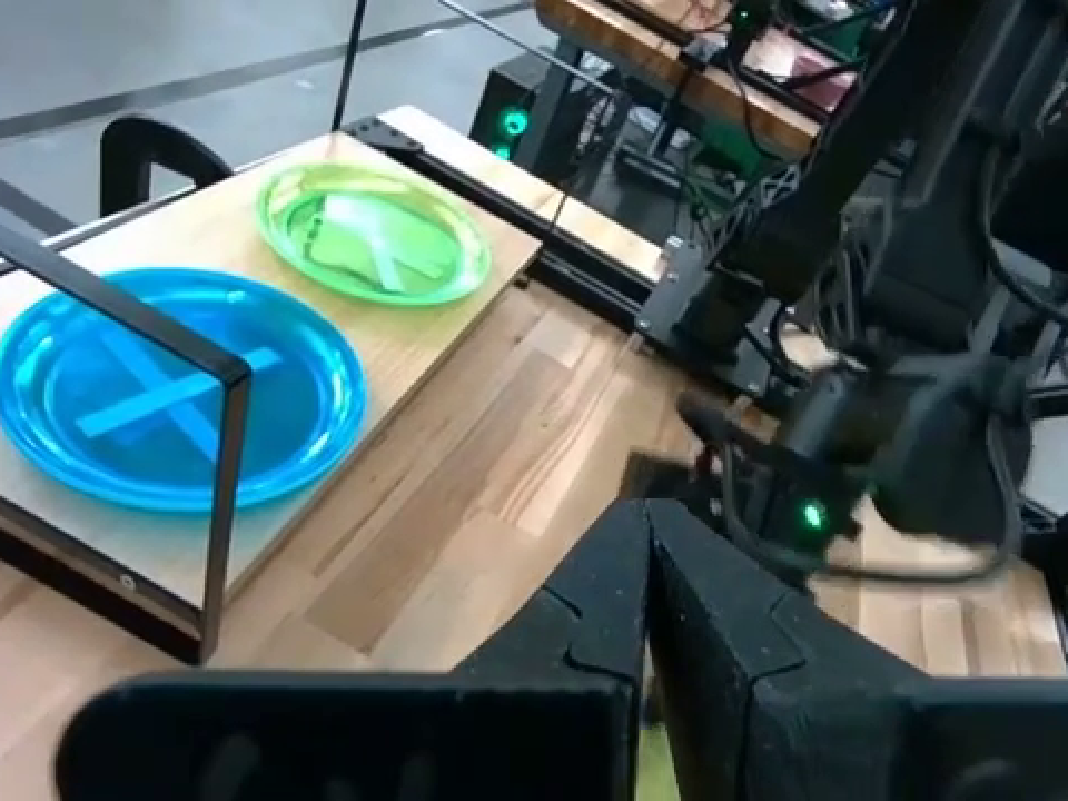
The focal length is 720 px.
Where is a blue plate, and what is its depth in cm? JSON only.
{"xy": [107, 410], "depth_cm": 32.5}
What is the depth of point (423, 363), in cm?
44.4
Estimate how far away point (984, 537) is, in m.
0.29
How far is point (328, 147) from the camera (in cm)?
58.2
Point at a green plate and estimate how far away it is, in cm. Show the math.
Location: (370, 232)
Endpoints: (259, 205), (488, 262)
Size in the image = √((488 − 259)² + (262 − 205)²) = 236 px
True size ≈ 15.4 cm
Distance from the camera = focal length × true size ÷ size in the image = 720 × 15.4 ÷ 236 = 47.0 cm
